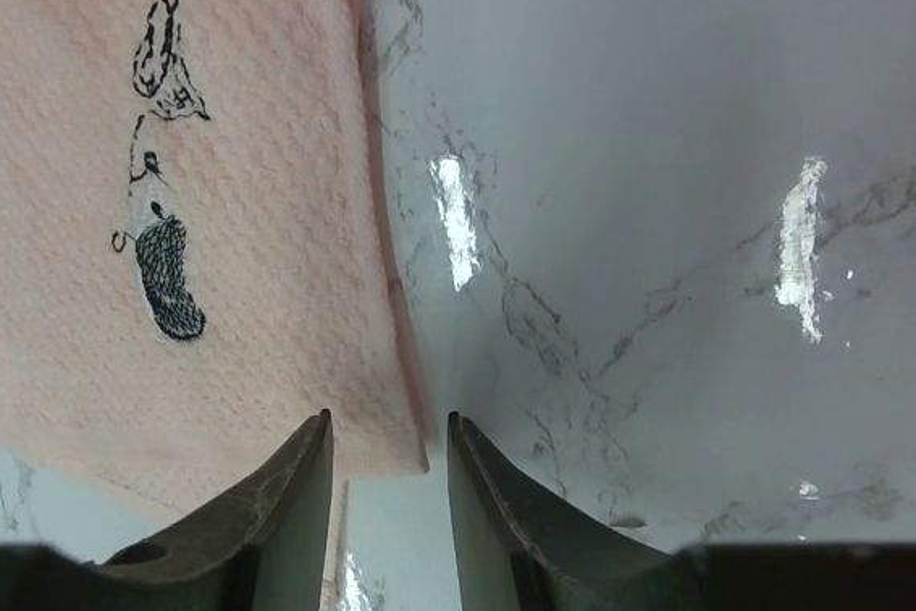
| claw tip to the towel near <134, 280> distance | 8.4 centimeters |
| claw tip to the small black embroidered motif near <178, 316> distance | 6.8 centimeters |
